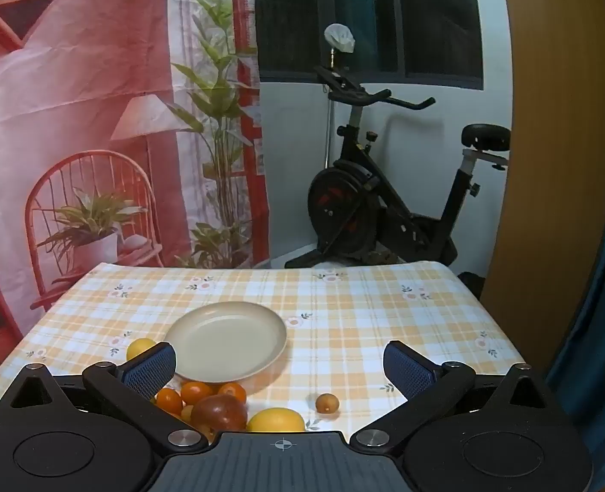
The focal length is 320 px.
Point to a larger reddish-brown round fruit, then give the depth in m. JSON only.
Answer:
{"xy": [220, 411], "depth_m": 0.303}

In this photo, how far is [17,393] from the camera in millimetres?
53

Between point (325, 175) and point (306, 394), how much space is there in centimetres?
134.8

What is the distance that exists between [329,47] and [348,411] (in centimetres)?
195.6

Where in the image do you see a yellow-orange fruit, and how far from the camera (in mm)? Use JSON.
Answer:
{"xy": [277, 421], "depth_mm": 299}

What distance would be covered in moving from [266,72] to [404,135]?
0.82 metres

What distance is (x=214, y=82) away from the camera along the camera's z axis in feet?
3.13

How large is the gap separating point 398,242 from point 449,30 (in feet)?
3.72

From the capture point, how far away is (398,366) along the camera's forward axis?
112mm

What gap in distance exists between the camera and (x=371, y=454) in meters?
0.05

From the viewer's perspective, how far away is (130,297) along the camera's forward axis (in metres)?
0.61

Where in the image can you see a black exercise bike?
[379,200]

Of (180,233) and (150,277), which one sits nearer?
(150,277)

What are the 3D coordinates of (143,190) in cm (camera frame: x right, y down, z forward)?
(-46.8, -17.2, 85.9)

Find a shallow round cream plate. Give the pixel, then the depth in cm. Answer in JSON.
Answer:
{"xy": [225, 341], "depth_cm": 48.5}

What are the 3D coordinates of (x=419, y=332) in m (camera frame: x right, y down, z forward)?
(0.197, 0.142, 0.498)

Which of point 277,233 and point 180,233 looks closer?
point 180,233

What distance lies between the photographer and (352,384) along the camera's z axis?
15.97 inches

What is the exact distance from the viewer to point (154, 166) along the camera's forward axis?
0.87 metres

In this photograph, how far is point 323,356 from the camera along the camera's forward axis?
1.502 ft

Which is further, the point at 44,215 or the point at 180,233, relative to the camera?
the point at 180,233
